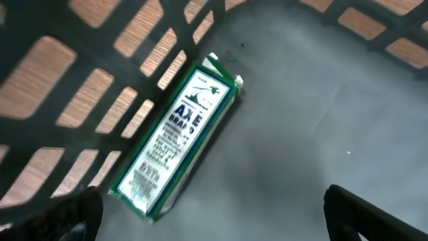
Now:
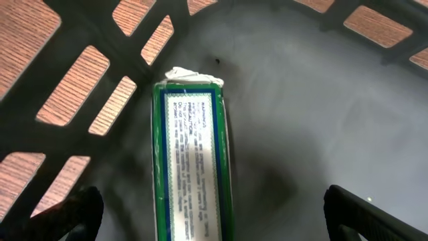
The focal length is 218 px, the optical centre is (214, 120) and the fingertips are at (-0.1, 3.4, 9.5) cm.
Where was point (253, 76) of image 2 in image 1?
[267, 58]
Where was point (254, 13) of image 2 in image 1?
[272, 10]
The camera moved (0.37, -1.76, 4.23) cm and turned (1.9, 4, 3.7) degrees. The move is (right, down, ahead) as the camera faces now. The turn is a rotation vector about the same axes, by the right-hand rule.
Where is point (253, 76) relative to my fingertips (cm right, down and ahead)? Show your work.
Same point in image 1: (267, 58)
Lens distortion: small, but the shift is too small to rely on once the turn is undone
Estimated depth ≈ 11.0 cm
Right of the camera = (x - centre x) · depth / focal length = (253 - 214) · 11.0 / 218 = 2.0 cm
Down from the camera = (y - centre y) · depth / focal length = (76 - 120) · 11.0 / 218 = -2.2 cm
From the fingertips = (right, down, depth) - fingertips = (2.0, -2.2, 11.0) - (-0.1, 3.4, 9.5) = (2.1, -5.6, 1.5) cm
Would closing now pinch that exact spot? no
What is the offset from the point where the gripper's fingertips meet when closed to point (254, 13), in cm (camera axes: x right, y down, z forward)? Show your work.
Same point in image 1: (272, 10)
Lens distortion: small
With the camera's turn undone = (272, 10) rotated by (-1.9, -4, -3.7) degrees = (248, 18)
Shift in x = 248 - 254 = -6 px, too small to triangulate
Estimated depth ≈ 11.0 cm
Right of the camera = (x - centre x) · depth / focal length = (254 - 214) · 11.0 / 218 = 2.0 cm
Down from the camera = (y - centre y) · depth / focal length = (13 - 120) · 11.0 / 218 = -5.4 cm
From the fingertips = (right, down, depth) - fingertips = (2.0, -5.4, 11.0) - (-0.1, 3.4, 9.5) = (2.1, -8.8, 1.5) cm
Would closing now pinch that exact spot? no
